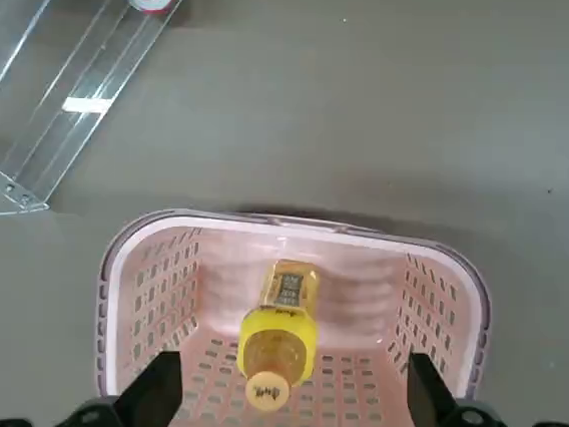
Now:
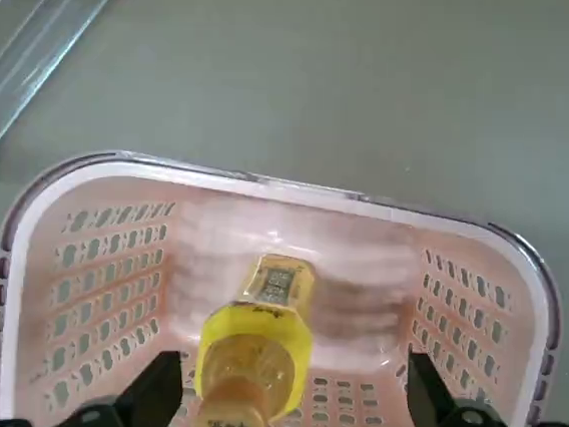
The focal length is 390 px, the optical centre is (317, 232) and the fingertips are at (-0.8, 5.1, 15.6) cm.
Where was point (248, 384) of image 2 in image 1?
[275, 363]
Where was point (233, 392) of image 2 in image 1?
[267, 368]
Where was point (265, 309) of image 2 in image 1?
[283, 310]
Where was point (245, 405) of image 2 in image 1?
[275, 376]
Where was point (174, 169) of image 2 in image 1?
[214, 219]
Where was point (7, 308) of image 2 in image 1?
[108, 319]
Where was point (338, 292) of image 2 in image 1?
[338, 286]
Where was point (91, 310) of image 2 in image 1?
[154, 314]
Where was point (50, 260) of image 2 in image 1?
[130, 284]
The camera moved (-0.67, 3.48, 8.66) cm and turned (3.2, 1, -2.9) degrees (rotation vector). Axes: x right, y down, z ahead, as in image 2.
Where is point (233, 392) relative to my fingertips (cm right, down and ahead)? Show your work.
In image 1: (267, 368)
Lens distortion: small
Without the rotation = (267, 368) rotated by (-3.2, -1, 2.9) degrees = (251, 390)
Shift in x = 251 − 233 = 18 px
Pixels from centre = 251 − 317 = -66 px
Depth = (focal length × move right − pixels from centre × move ahead) / shift = (390 × (-0.67) − (-66) × 8.66) / 18 = (-261.3 − (-571.56)) / 18 = 310.26 / 18 = 17.2 cm
Right of the camera = (x − centre x) × depth / focal length = (233 − 317) × 17.2 / 390 = -3.7 cm
Down from the camera = (y − centre y) × depth / focal length = (392 − 232) × 17.2 / 390 = 7.1 cm
From the fingertips = (right, down, depth) − fingertips = (-3.7, 7.1, 17.2) − (-0.8, 5.1, 15.6) = (-2.9, 2.0, 1.6) cm
Between the fingers? no
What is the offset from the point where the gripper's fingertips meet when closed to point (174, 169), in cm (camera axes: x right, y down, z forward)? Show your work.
In image 1: (214, 219)
Lens distortion: small
Without the rotation = (214, 219) rotated by (-3.2, -1, 2.9) degrees = (207, 235)
Shift in y = 235 − 169 = 66 px
Pixels from centre = 235 − 232 = 3 px
Depth = (focal length × move down − pixels from centre × move ahead) / shift = (390 × 3.48 − 3 × 8.66) / 66 = (1357.2 − 25.98) / 66 = 1331.22 / 66 = 20.2 cm
Right of the camera = (x − centre x) × depth / focal length = (174 − 317) × 20.2 / 390 = -7.4 cm
Down from the camera = (y − centre y) × depth / focal length = (169 − 232) × 20.2 / 390 = -3.3 cm
From the fingertips = (right, down, depth) − fingertips = (-7.4, -3.3, 20.2) − (-0.8, 5.1, 15.6) = (-6.6, -8.4, 4.6) cm
Between the fingers? no
